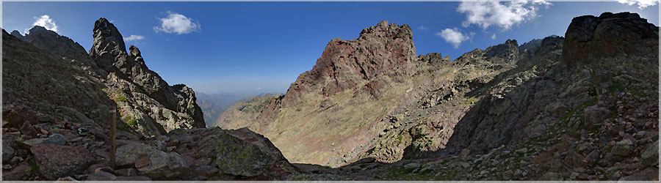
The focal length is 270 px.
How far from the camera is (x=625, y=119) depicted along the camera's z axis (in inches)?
404

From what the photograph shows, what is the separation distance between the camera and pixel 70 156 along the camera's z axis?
26.9ft

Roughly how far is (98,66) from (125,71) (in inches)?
120

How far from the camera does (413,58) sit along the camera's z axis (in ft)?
225

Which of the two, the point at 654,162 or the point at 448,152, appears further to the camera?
the point at 448,152

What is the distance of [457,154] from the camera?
20469 millimetres

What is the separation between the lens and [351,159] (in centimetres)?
3400

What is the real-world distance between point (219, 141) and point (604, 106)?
16824mm

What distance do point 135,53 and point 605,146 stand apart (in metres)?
47.3

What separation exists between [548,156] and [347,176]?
9.05 metres

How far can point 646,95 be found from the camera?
11.4 meters

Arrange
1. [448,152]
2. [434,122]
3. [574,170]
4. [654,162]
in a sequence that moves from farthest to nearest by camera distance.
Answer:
[434,122], [448,152], [574,170], [654,162]

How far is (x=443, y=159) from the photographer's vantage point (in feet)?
52.3

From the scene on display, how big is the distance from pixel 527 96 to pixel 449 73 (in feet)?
128

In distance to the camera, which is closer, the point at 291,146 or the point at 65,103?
the point at 65,103

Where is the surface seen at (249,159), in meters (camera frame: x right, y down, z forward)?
(-3.39, 2.84, 11.17)

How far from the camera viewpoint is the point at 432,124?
30.0m

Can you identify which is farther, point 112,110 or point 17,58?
point 17,58

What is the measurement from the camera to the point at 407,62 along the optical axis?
217 feet

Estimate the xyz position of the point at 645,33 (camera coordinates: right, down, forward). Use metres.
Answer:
(19.32, -3.58, 16.39)

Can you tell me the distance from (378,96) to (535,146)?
44024mm

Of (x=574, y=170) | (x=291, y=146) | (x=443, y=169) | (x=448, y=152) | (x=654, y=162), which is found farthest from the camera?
(x=291, y=146)

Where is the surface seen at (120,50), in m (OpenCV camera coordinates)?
(-26.66, -5.26, 33.91)
